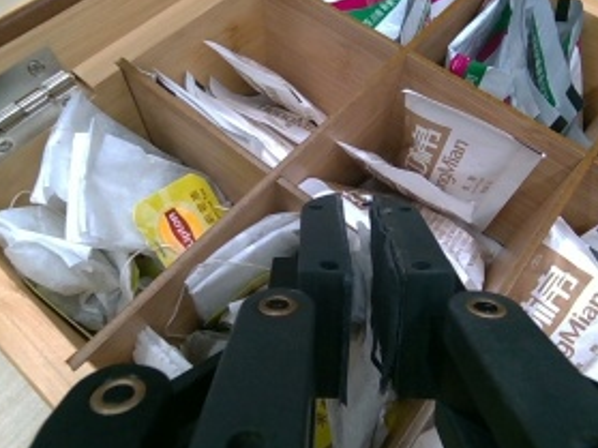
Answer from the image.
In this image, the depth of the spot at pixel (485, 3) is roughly 7.3 inches.
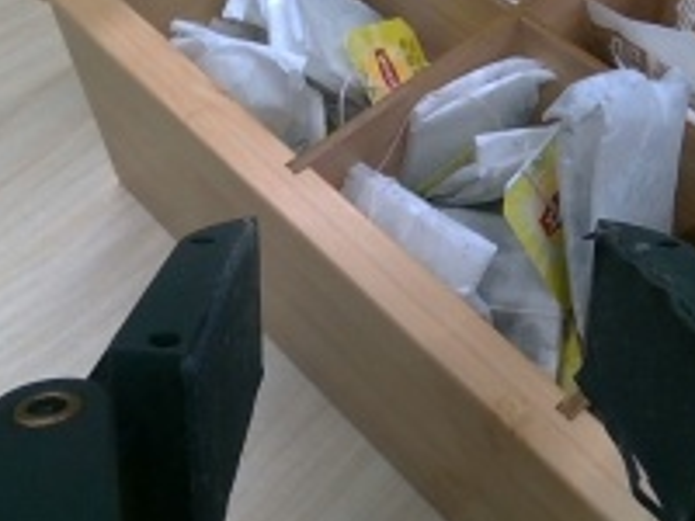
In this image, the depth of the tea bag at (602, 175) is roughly 5.4 inches.
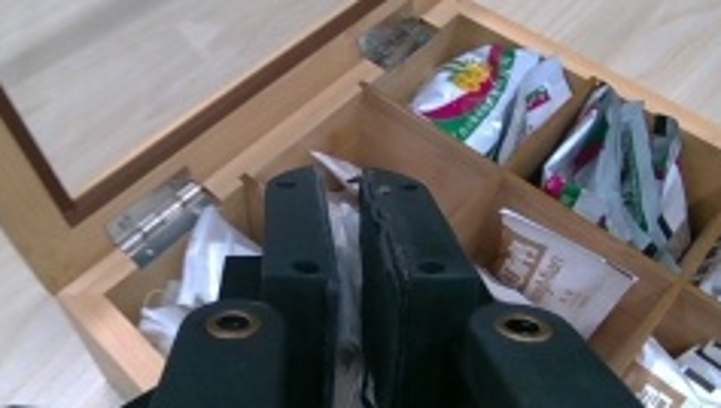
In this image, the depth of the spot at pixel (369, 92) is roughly 11.2 inches.
